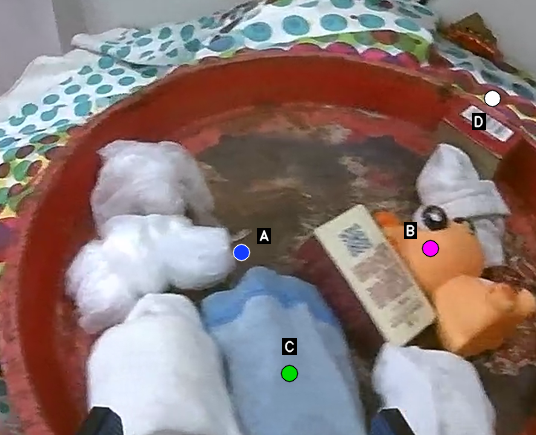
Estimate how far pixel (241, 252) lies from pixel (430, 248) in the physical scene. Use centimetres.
9.5 centimetres

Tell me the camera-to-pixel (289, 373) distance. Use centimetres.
15.0 centimetres

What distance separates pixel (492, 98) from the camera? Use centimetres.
36.6 centimetres

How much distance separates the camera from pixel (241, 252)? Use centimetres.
23.4 centimetres

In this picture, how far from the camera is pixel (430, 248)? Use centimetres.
19.3 centimetres

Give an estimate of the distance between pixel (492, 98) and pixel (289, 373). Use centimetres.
33.4 centimetres

